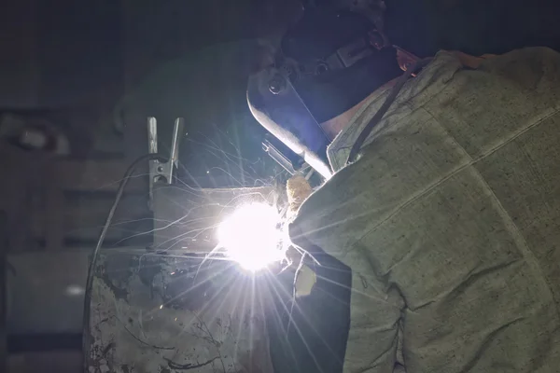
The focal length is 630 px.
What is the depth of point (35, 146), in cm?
141.3
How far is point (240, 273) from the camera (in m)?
1.16
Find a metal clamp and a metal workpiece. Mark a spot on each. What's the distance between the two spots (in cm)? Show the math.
Metal clamp: at (174, 155), depth ≈ 135.0 cm
Metal workpiece: at (197, 214), depth ≈ 130.1 cm
Gap across the image ≈ 13.8 cm
Depth gap = 135.0 - 130.1 = 4.9 cm
Straight-line distance = sqrt(gap across the image^2 + depth gap^2) = sqrt(13.8^2 + 4.9^2) = 14.6 cm
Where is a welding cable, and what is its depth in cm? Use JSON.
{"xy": [97, 249], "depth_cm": 121.6}
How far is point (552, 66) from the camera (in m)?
0.84
